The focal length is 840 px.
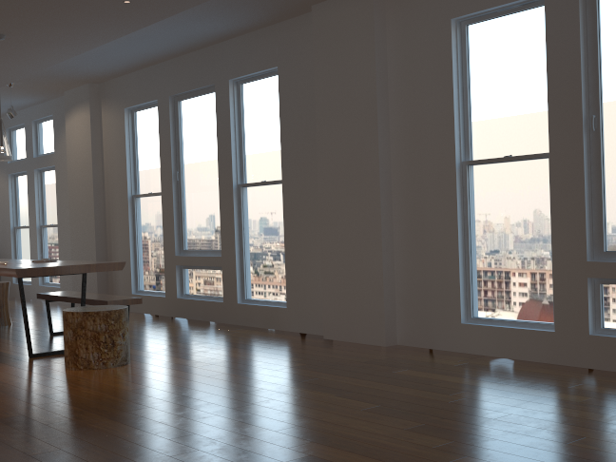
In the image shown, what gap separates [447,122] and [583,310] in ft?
5.31

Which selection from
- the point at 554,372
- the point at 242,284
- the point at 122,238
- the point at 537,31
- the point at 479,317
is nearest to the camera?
the point at 554,372

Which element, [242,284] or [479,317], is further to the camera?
[242,284]

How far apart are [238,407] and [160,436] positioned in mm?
657

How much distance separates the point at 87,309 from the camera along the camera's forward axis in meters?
5.87

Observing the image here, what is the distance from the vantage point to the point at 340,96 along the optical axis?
664cm

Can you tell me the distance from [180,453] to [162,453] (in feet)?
0.26

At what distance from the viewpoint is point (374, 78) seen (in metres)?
6.36

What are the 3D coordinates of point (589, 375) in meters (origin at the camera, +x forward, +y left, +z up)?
(5.02, -1.64, -0.85)

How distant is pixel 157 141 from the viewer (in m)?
9.23

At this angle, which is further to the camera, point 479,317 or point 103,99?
point 103,99

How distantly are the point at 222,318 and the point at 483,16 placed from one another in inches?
152

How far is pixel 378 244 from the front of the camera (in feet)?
20.9

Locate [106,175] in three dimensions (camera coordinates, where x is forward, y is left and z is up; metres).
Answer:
(9.91, 2.39, 0.66)

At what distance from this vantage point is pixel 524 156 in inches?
221

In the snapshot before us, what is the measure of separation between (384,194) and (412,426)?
2.73m

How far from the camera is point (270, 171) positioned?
7.74 meters

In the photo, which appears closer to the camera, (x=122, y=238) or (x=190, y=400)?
(x=190, y=400)

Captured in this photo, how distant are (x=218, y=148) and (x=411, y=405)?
4383 mm

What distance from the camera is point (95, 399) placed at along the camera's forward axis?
15.4 ft

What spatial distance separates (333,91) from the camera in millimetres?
6704

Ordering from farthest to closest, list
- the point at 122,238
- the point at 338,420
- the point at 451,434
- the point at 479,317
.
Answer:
1. the point at 122,238
2. the point at 479,317
3. the point at 338,420
4. the point at 451,434

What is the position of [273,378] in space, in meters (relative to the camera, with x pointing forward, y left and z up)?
(5.19, 0.22, -0.91)
